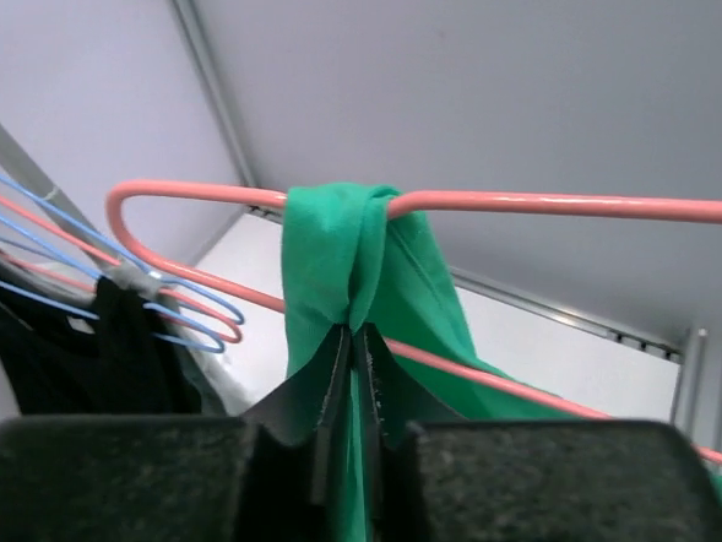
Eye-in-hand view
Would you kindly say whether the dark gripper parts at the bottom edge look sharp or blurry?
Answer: Blurry at the bottom edge
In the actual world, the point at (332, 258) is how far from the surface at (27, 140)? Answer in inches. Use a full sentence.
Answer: The 3D distance between the point at (332, 258) and the surface at (27, 140) comes to 22.3 inches.
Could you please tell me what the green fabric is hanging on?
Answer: A pink hanger
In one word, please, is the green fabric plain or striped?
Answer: Plain
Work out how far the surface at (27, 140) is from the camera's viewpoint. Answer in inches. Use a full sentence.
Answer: The surface at (27, 140) has a depth from the camera of 21.2 inches.
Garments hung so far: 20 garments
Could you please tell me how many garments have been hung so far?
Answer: So far, 20 garments have been hung.
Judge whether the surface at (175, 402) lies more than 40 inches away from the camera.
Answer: nope
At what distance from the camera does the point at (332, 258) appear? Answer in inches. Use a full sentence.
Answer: From the lens, the point at (332, 258) is about 5.2 inches away.
